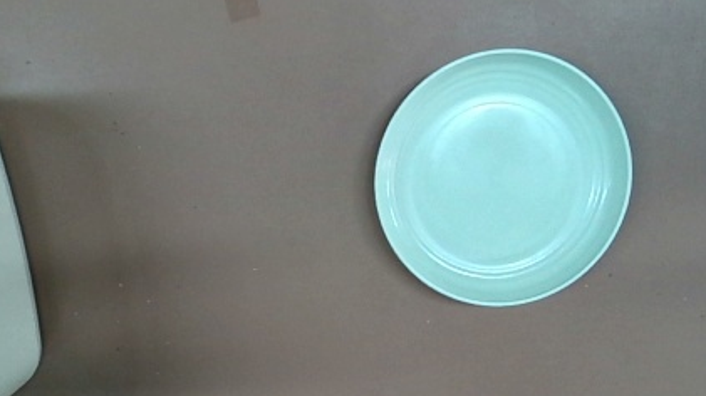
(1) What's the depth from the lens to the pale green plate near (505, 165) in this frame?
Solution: It's roughly 51.8 cm from the lens.
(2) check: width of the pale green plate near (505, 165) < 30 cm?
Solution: Yes
